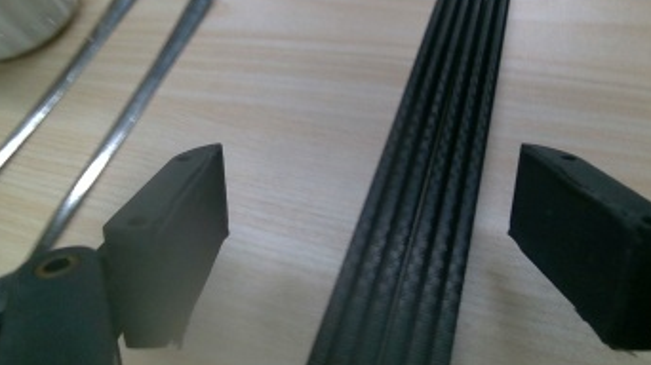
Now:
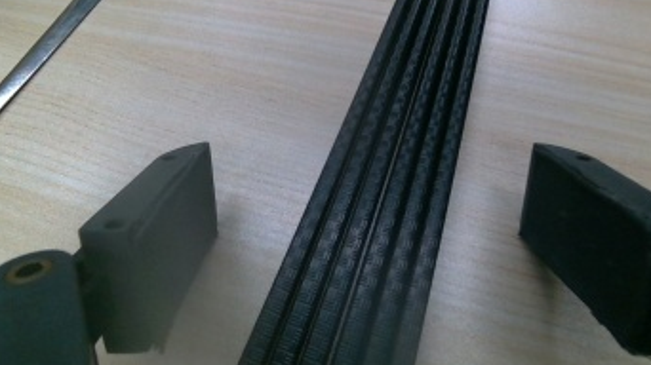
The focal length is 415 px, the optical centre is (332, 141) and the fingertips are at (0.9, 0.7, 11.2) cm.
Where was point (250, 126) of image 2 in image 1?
[301, 168]
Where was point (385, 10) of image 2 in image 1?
[411, 56]
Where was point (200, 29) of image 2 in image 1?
[254, 85]
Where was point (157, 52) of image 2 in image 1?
[220, 108]
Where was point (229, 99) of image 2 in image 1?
[282, 146]
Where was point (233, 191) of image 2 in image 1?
[291, 224]
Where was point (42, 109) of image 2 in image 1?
[136, 163]
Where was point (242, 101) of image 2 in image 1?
[293, 147]
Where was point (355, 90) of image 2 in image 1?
[388, 130]
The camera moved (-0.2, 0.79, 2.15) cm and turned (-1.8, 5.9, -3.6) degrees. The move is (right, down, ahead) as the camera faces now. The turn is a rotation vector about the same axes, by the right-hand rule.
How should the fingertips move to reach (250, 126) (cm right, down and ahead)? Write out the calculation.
In image 1: (301, 168)
Lens distortion: small
Without the rotation = (301, 168) rotated by (1.8, -5.9, 3.6) degrees = (256, 152)
Shift in y = 152 - 126 = 26 px
Pixels from centre = 152 - 141 = 11 px
Depth = (focal length × move down - pixels from centre × move ahead) / shift = (415 × 0.79 - 11 × 2.15) / 26 = (327.85 - 23.65) / 26 = 304.2 / 26 = 11.7 cm
Right of the camera = (x - centre x) × depth / focal length = (250 - 332) × 11.7 / 415 = -2.3 cm
Down from the camera = (y - centre y) × depth / focal length = (126 - 141) × 11.7 / 415 = -0.4 cm
From the fingertips = (right, down, depth) - fingertips = (-2.3, -0.4, 11.7) - (0.9, 0.7, 11.2) = (-3.2, -1.1, 0.5) cm
Between the fingers? maybe
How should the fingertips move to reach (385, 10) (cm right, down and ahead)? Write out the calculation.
In image 1: (411, 56)
Lens distortion: small
Without the rotation = (411, 56) rotated by (1.8, -5.9, 3.6) degrees = (373, 47)
Shift in y = 47 - 10 = 37 px
Pixels from centre = 47 - 141 = -94 px
Depth = (focal length × move down - pixels from centre × move ahead) / shift = (415 × 0.79 - (-94) × 2.15) / 37 = (327.85 - (-202.1)) / 37 = 529.95 / 37 = 14.3 cm
Right of the camera = (x - centre x) × depth / focal length = (385 - 332) × 14.3 / 415 = 1.8 cm
Down from the camera = (y - centre y) × depth / focal length = (10 - 141) × 14.3 / 415 = -4.5 cm
From the fingertips = (right, down, depth) - fingertips = (1.8, -4.5, 14.3) - (0.9, 0.7, 11.2) = (0.9, -5.2, 3.1) cm
Between the fingers? no
